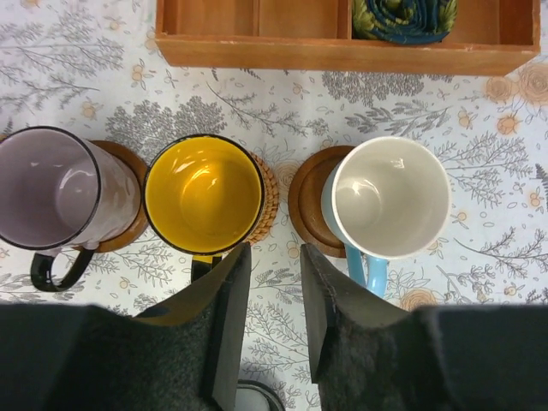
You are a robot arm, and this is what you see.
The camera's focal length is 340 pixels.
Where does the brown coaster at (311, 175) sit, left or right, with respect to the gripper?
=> Hmm, right.
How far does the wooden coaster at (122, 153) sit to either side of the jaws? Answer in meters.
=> About 0.151m left, I think.
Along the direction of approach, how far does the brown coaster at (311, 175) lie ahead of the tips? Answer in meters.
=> Looks like 0.152m.
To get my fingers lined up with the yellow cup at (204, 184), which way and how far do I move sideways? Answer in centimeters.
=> Just about 7.0cm left.
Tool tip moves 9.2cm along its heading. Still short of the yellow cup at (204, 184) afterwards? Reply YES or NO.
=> YES.
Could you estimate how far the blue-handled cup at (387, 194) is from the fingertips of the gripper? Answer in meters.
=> Distance is 0.198m.
